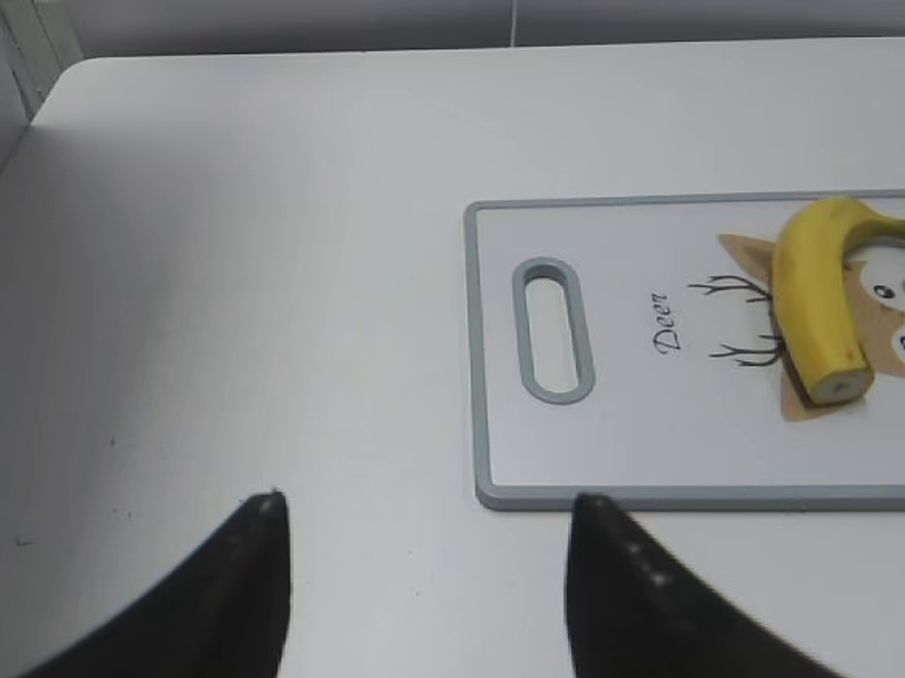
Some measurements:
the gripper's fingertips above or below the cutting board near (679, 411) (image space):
below
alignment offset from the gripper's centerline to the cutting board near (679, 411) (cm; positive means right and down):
(+14, +10)
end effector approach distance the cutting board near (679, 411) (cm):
27
